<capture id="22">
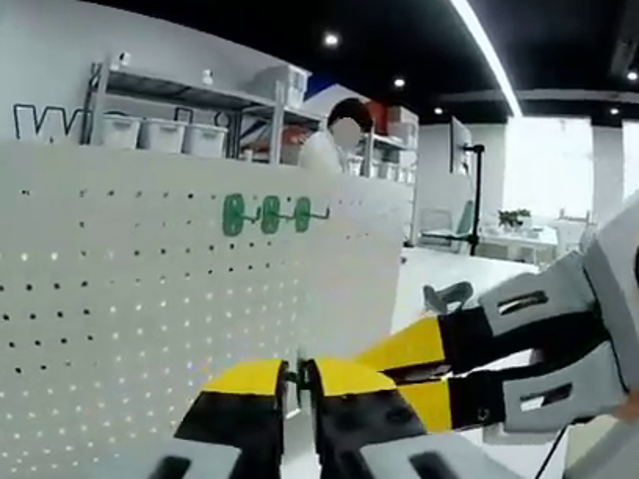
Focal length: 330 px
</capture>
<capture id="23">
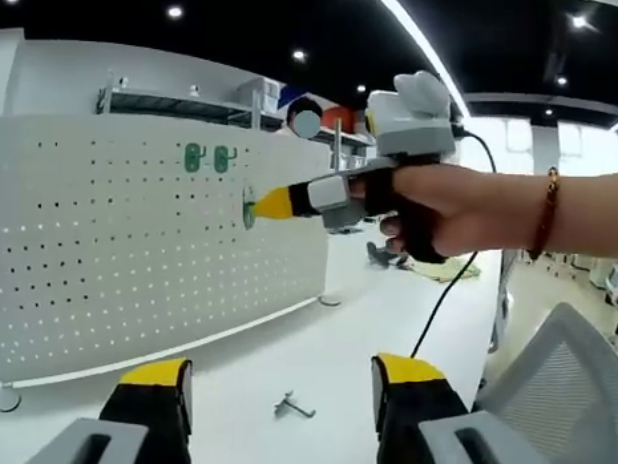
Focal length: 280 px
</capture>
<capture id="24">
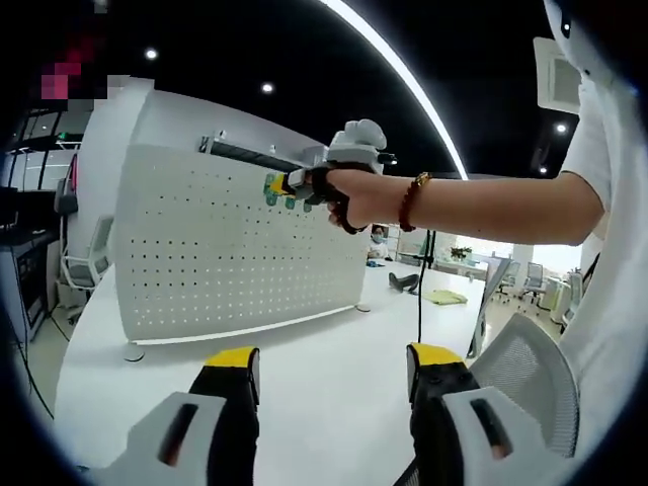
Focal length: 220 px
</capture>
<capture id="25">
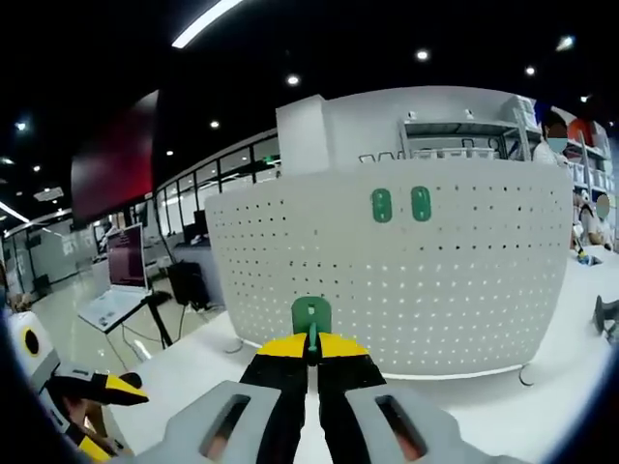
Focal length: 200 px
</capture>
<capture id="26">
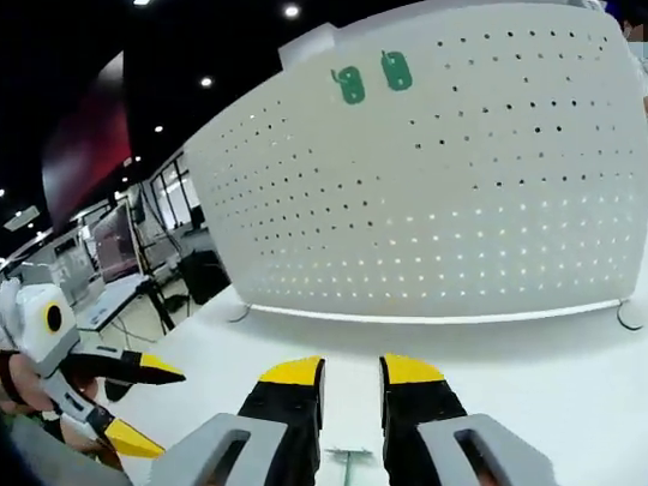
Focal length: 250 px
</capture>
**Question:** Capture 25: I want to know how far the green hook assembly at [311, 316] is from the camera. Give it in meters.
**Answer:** Approximately 0.12 m.

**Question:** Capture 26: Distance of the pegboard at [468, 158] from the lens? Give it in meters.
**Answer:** The pegboard at [468, 158] sits about 0.21 m away.

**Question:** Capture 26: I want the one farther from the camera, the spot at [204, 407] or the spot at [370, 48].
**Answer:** That would be the spot at [204, 407].

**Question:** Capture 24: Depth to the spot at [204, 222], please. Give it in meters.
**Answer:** Close to 0.35 m.

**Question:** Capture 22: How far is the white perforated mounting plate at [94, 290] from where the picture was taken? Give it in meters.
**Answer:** It's roughly 0.23 m from the lens.

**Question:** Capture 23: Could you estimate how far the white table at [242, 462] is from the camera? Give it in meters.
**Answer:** Looks like 0.21 m.

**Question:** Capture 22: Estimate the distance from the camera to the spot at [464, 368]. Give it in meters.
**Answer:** I'd estimate 0.13 m.

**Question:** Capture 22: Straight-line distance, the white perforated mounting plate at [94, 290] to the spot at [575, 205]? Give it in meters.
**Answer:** That's roughly 6.13 m.

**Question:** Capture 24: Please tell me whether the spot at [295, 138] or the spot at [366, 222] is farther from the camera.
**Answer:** Looks like the spot at [295, 138].

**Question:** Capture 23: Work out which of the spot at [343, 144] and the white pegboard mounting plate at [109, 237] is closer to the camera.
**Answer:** The white pegboard mounting plate at [109, 237] is closest.

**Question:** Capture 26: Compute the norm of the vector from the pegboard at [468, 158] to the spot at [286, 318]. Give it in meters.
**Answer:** Around 0.39 m.

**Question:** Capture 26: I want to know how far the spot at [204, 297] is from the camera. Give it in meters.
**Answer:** The camera is 2.55 m from the spot at [204, 297].

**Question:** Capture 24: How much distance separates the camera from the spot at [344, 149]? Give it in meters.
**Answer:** Somewhere near 0.26 m.

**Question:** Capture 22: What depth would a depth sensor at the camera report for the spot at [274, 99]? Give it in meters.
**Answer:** Somewhere near 2.79 m.

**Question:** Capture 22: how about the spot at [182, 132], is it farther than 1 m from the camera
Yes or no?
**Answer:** yes

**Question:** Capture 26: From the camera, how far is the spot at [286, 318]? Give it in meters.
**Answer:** Approximately 0.45 m.

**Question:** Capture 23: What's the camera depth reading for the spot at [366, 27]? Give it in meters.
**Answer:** 2.68 m, roughly.

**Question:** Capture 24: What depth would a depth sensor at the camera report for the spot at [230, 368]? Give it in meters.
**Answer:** About 0.08 m from the camera.

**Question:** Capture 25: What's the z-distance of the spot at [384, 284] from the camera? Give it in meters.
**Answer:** It's 0.28 m away.

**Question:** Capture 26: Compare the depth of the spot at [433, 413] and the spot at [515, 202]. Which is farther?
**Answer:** My answer is the spot at [515, 202].

